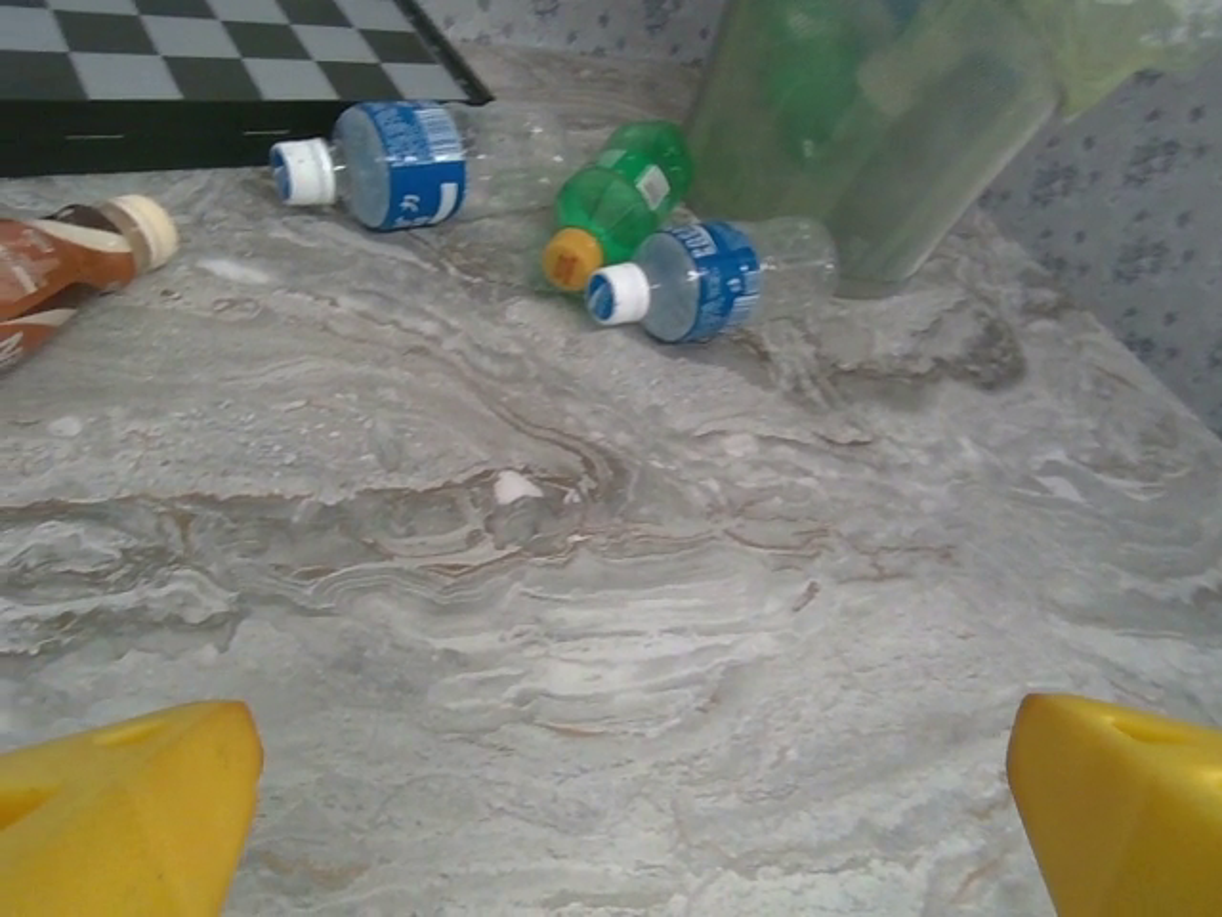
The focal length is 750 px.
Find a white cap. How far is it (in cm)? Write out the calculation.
Pixel: (302, 167)
Edge pixels: (274, 177), (333, 169)
Size in pixels = √((333 - 274)² + (177 - 169)²) = 60 px
Real size ≈ 3.0 cm
Depth = focal length × real size / size in pixels = 750 × 3.0 / 60 = 37.5 cm
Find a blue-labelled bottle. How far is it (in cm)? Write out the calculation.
Pixel: (405, 163)
Edge pixels: (423, 104), (423, 224)
Size in pixels = 224 - 104 = 120 px
Real size ≈ 6.1 cm
Depth = focal length × real size / size in pixels = 750 × 6.1 / 120 = 38.1 cm
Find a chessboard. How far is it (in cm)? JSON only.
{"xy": [111, 85], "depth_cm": 36.0}
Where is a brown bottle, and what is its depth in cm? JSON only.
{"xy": [83, 253], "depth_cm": 30.0}
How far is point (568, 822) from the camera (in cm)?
26.3
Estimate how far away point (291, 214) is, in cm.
40.5
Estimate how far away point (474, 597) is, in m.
0.303
